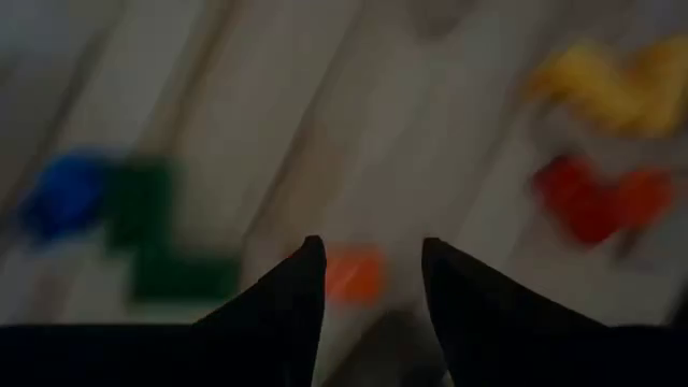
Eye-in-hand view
> How far off is the orange block at (355, 273) from whoever took this picture (mm)?
235 mm.
> Straight-line distance, the orange block at (355, 273) to point (342, 151) (mm)?
85 mm.
> Report the depth value at point (512, 263). I need it in mm.
266 mm.
